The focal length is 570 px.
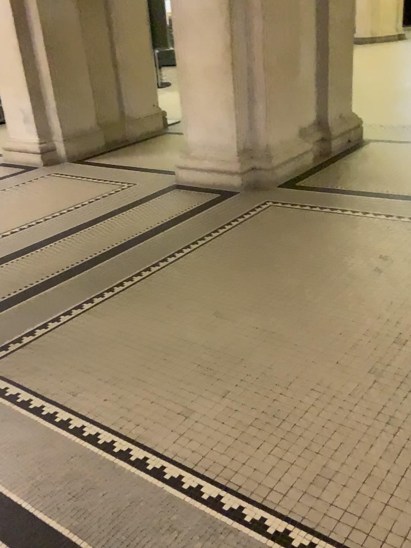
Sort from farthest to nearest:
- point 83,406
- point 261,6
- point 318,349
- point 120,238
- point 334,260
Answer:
point 261,6
point 120,238
point 334,260
point 318,349
point 83,406

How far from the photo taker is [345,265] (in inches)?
128

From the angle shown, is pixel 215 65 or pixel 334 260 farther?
pixel 215 65

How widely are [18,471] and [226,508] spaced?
29.0 inches

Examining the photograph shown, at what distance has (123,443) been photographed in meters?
2.02

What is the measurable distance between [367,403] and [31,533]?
1.24 meters

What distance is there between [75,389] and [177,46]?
11.1 ft

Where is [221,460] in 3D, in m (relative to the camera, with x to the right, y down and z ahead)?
(0.05, 0.63, 1.91)

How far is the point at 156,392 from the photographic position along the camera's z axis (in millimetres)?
2296

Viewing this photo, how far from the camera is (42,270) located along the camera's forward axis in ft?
11.7

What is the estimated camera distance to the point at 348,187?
4611mm

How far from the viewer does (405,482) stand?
1.76m

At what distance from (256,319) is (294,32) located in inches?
120

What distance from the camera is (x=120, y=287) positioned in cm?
325

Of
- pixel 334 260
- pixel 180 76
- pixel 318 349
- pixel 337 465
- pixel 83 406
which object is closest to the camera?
pixel 337 465

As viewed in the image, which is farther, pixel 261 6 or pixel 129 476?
pixel 261 6

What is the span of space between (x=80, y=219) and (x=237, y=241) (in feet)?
4.52

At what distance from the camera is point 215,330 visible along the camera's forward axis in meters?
2.71

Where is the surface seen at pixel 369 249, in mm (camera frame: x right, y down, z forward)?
(976, -145, 3445)

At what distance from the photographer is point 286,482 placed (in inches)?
71.0

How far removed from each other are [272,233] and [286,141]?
1495 millimetres

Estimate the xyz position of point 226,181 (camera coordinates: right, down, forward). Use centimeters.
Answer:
(17, -77, 481)

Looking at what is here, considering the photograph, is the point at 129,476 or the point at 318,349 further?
the point at 318,349
